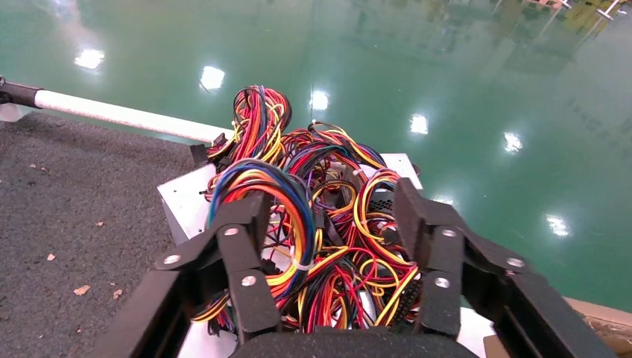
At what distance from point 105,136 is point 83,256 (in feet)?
0.695

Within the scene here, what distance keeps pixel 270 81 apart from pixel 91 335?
2085mm

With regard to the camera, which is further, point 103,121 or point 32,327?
point 103,121

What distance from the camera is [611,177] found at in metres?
2.422

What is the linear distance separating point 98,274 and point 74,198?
0.422ft

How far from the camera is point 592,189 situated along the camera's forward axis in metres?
2.302

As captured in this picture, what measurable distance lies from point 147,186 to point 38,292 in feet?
0.605

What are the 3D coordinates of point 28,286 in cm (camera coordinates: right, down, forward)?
(-35.0, 12.6, 39.1)

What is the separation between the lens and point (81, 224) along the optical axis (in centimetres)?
44.5

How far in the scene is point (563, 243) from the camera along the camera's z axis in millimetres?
1962

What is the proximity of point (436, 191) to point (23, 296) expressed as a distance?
6.400 feet

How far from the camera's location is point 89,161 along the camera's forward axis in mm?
501

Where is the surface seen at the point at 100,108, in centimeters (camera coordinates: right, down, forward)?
(-33.4, -11.5, 49.8)

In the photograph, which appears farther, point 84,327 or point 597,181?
point 597,181

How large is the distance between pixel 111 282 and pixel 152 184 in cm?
15.4

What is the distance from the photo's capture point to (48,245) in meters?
0.421

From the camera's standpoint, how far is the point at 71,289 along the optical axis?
0.398 meters

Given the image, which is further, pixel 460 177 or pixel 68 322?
pixel 460 177

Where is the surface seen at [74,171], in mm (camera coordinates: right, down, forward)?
(-367, -17, 487)

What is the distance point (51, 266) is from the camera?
0.408m

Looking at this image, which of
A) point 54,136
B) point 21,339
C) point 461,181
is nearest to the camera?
point 21,339

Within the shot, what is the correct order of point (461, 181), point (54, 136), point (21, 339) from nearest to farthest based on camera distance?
point (21, 339), point (54, 136), point (461, 181)

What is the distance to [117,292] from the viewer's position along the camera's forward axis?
0.405 meters
